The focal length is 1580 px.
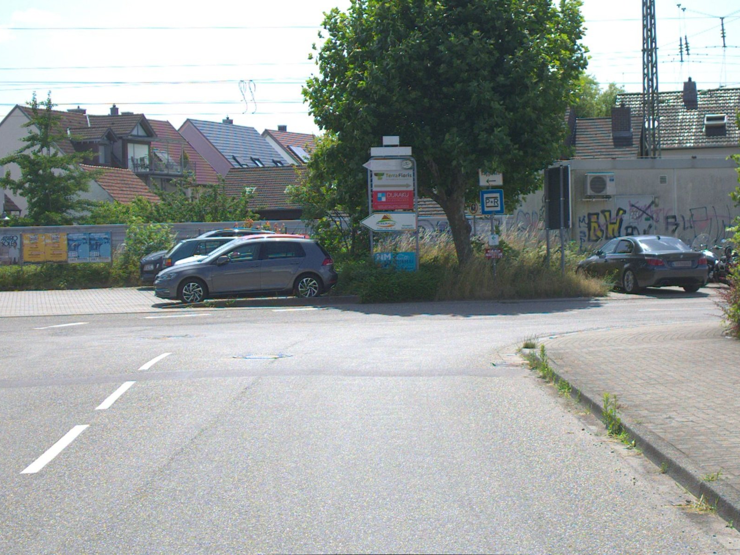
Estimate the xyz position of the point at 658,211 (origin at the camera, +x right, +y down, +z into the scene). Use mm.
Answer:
(8346, -1905, 45800)

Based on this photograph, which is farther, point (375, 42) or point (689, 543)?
point (375, 42)

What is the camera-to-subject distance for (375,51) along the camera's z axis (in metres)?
38.2

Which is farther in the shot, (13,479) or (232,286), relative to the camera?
(232,286)

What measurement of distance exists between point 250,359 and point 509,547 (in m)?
12.7

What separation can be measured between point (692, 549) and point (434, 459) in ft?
11.5

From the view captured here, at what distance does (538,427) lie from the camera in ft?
43.2

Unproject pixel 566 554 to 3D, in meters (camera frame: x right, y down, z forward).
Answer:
(0.96, 1.35, 7.76)

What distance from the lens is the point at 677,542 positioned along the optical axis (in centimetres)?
807

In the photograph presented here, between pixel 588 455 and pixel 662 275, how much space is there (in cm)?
2738

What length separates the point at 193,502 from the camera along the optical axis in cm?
932

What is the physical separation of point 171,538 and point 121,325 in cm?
2228

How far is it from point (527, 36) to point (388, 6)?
363 centimetres

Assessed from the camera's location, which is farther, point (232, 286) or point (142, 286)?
point (142, 286)

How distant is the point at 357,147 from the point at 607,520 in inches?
1234

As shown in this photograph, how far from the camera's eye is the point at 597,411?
14275mm

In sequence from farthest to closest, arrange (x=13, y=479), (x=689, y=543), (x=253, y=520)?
(x=13, y=479) > (x=253, y=520) > (x=689, y=543)

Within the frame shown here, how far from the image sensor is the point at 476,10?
37.5 meters

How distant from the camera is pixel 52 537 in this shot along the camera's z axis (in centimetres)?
827

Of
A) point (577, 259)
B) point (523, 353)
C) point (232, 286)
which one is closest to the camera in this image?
point (523, 353)

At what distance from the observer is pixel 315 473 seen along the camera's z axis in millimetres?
10323

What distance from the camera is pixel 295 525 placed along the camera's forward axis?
8.57 meters

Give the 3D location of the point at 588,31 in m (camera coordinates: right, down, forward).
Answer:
(5.43, -6.07, 39.24)
